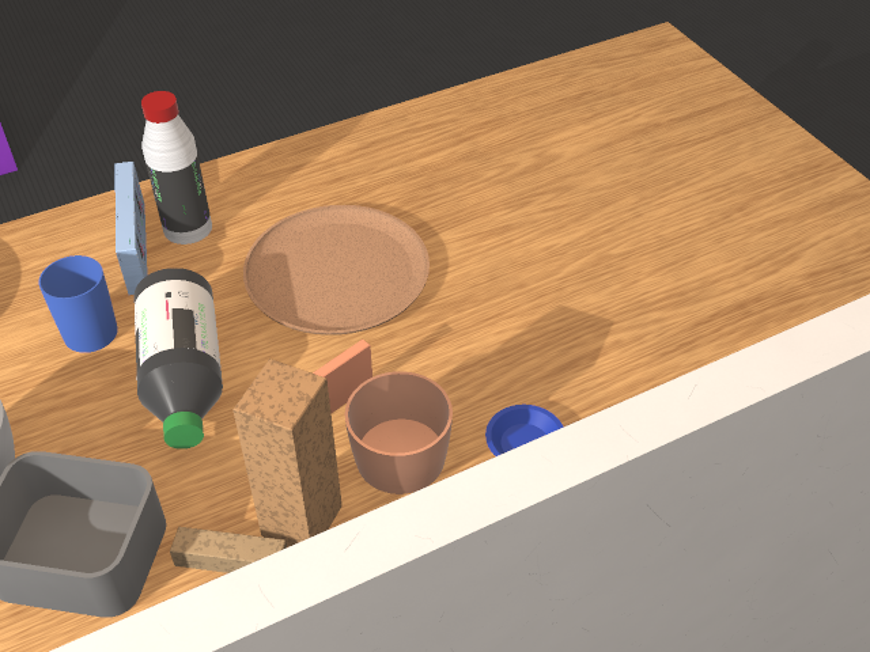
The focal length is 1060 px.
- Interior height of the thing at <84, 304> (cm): 6
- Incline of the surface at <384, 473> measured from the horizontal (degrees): 84
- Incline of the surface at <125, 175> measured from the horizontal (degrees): 2
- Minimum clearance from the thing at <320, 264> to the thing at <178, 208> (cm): 6
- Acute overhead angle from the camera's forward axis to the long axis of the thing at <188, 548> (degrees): 82
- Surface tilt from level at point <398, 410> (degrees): 83
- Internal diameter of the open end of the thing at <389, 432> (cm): 8
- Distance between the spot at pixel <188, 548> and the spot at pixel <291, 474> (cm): 11
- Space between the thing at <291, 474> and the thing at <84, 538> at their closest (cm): 7
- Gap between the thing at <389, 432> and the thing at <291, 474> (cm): 2
